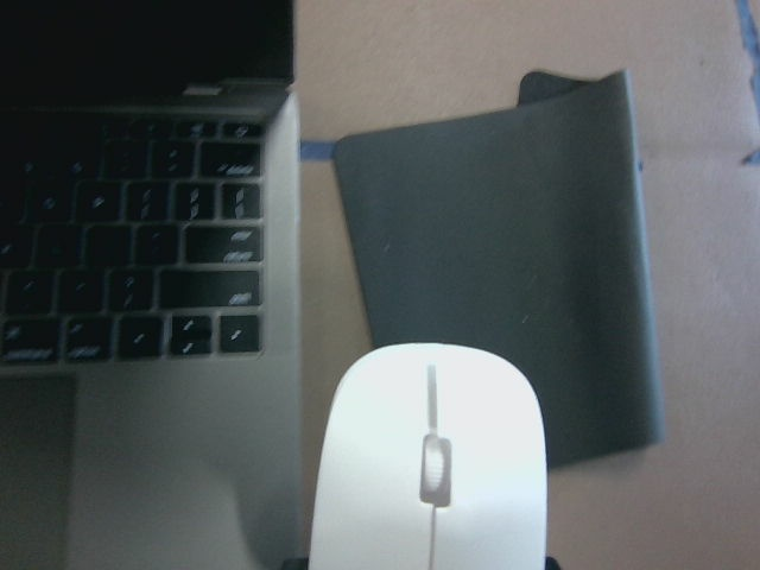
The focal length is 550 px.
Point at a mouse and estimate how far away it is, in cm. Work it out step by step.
Position in the image: (431, 480)
Opposite edges: (321, 456), (544, 456)
Apparent size = 544 - 321 = 223 px
True size ≈ 5.2 cm
Distance = focal length * true size / apparent size = 550 * 5.2 / 223 = 12.8 cm
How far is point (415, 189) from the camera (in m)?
0.26
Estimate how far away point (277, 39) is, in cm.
21.5
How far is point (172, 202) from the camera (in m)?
0.23
